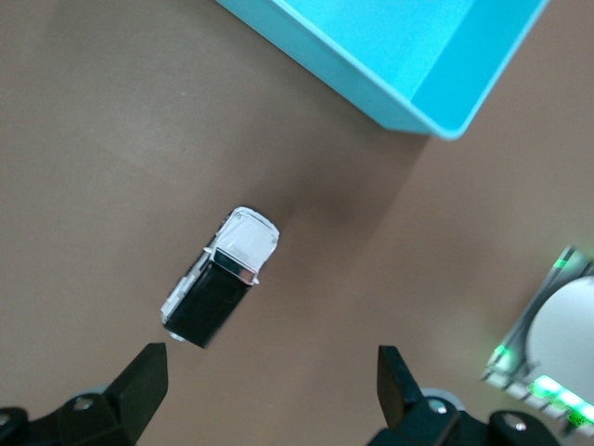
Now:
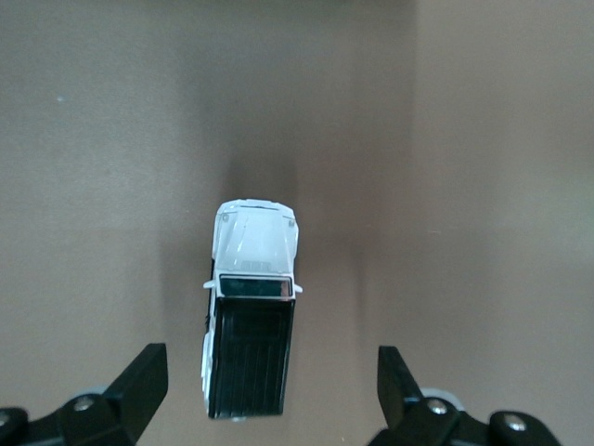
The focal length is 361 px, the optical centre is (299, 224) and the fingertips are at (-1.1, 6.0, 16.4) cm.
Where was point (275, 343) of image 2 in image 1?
[227, 304]
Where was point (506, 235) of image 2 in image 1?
[399, 323]
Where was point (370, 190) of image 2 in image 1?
[331, 247]
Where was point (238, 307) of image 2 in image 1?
[217, 272]
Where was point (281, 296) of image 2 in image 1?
[245, 280]
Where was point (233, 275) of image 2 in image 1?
[224, 252]
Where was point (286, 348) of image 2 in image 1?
[231, 311]
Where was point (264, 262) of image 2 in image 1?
[245, 254]
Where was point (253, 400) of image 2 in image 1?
[194, 330]
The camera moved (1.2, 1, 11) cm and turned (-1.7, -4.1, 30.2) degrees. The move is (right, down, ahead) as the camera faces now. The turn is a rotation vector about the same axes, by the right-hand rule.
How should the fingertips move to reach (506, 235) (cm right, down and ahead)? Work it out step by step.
Same point in image 1: (399, 323)
Lens distortion: small
With the camera's turn undone = (399, 323) rotated by (1.7, 4.1, -30.2) degrees = (460, 243)
Shift in x = 460 - 506 = -46 px
Pixels from centre = 460 - 299 = 161 px
Depth = (focal length * move right - pixels from centre * move ahead) / shift = (361 * 1.2 - 161 * 11) / (-46) = (433.2 - 1771) / (-46) = -1337.8 / (-46) = 29.1 cm
Right of the camera ~ 16.9 cm
Down from the camera ~ 0.9 cm
Offset = (right, down, depth) - fingertips = (16.9, 0.9, 29.1) - (-1.1, 6.0, 16.4) = (18.0, -5.1, 12.7) cm
Between the fingers? no
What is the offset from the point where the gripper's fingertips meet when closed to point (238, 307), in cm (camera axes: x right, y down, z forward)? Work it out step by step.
Same point in image 1: (217, 272)
Lens distortion: small
With the camera's turn undone = (217, 272) rotated by (1.7, 4.1, -30.2) degrees = (275, 289)
Shift in x = 275 - 238 = 37 px
Pixels from centre = 275 - 299 = -24 px
Depth = (focal length * move right - pixels from centre * move ahead) / shift = (361 * 1.2 - (-24) * 11) / 37 = (433.2 - (-264)) / 37 = 697.2 / 37 = 18.8 cm
Right of the camera = (x - centre x) * depth / focal length = (238 - 299) * 18.8 / 361 = -3.2 cm
Down from the camera = (y - centre y) * depth / focal length = (307 - 224) * 18.8 / 361 = 4.3 cm
Offset = (right, down, depth) - fingertips = (-3.2, 4.3, 18.8) - (-1.1, 6.0, 16.4) = (-2.1, -1.7, 2.4) cm
Between the fingers? no
